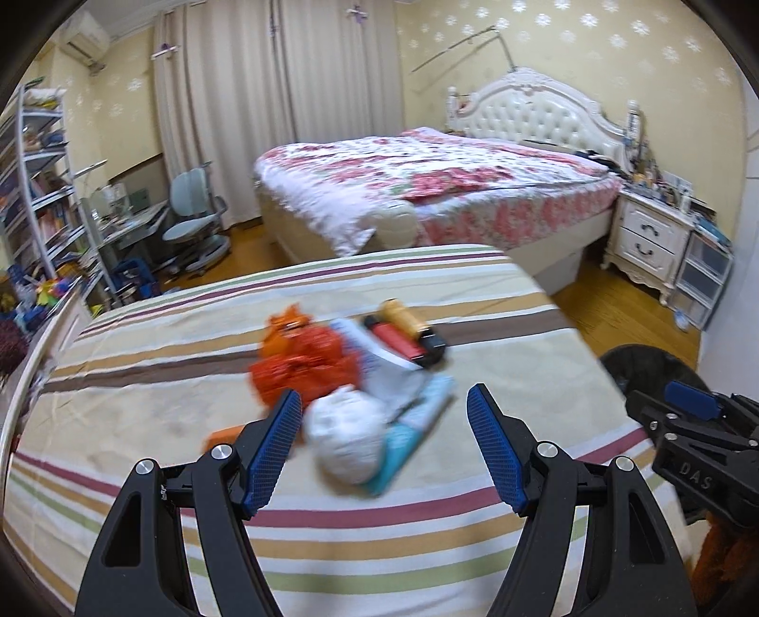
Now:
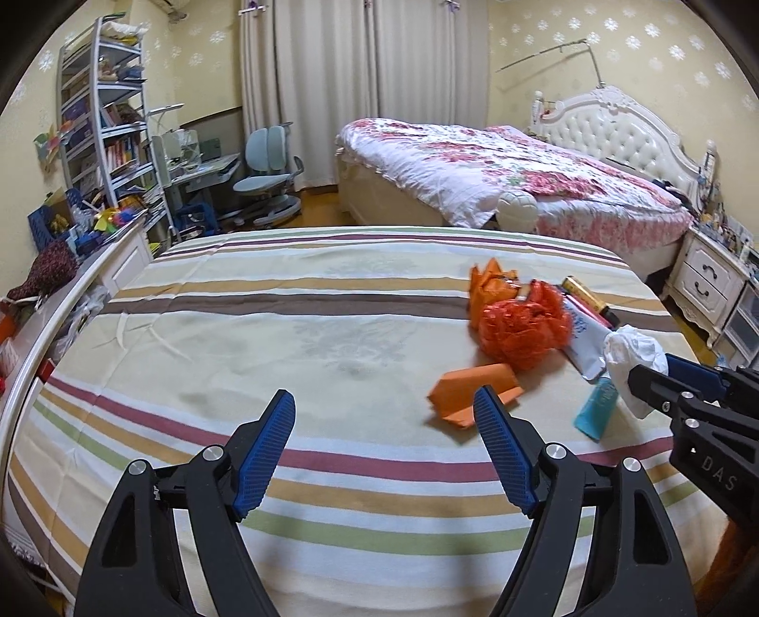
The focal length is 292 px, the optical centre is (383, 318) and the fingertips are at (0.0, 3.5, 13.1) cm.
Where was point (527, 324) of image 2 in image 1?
[281, 381]
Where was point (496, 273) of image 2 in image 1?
[286, 322]
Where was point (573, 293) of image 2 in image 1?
[385, 320]
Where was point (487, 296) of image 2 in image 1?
[265, 351]
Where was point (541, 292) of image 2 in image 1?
[309, 340]
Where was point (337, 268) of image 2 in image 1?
[188, 332]
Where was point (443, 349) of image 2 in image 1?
[239, 405]
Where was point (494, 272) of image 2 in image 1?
[285, 321]
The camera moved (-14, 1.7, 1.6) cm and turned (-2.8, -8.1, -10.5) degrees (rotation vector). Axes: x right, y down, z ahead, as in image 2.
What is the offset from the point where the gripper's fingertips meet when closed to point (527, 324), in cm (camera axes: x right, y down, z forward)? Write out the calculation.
In image 1: (281, 381)
Lens distortion: too large to triangulate
Depth: about 17.4 cm
Right of the camera: about 9.4 cm
Down from the camera: about 0.4 cm
From the fingertips = (right, down, depth) - fingertips = (9.4, 0.4, 17.4) - (0.0, 3.5, 13.1) = (9.4, -3.1, 4.3) cm
Would the fingertips close on that exact spot? no
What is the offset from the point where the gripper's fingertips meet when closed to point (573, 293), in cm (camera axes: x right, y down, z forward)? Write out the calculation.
In image 1: (385, 320)
Lens distortion: too large to triangulate
Depth: about 23.5 cm
Right of the camera: about 18.1 cm
Down from the camera: about -2.5 cm
From the fingertips = (right, down, depth) - fingertips = (18.1, -2.5, 23.5) - (0.0, 3.5, 13.1) = (18.1, -6.0, 10.4) cm
Would the fingertips close on that exact spot? no
